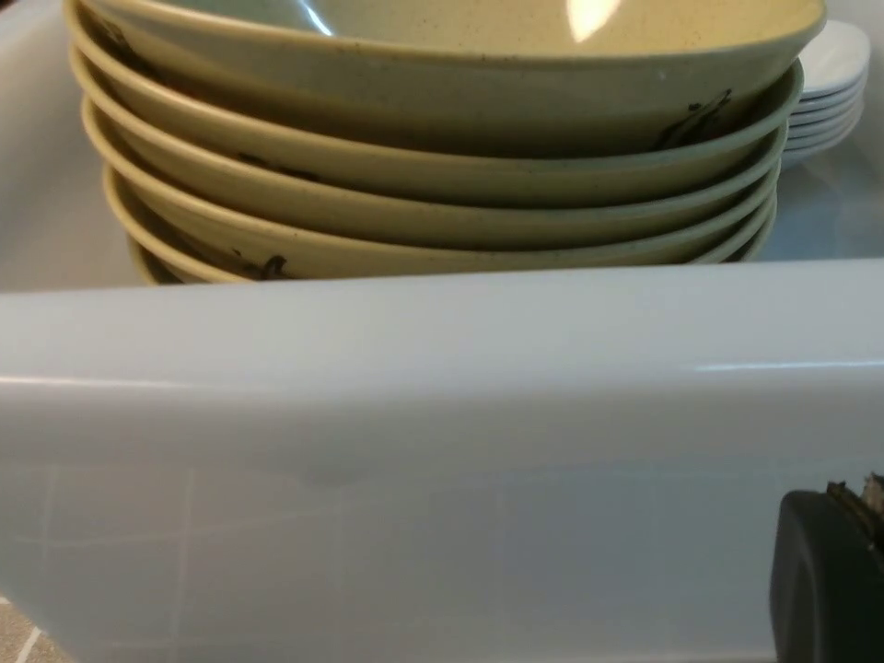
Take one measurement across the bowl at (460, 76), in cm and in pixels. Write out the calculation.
True span ≈ 13.9 cm
Opposite edges: (162, 78), (777, 78)
Span in pixels = 777 - 162 = 615 px
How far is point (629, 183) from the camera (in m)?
0.188
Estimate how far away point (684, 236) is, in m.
0.203
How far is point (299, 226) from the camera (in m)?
0.187
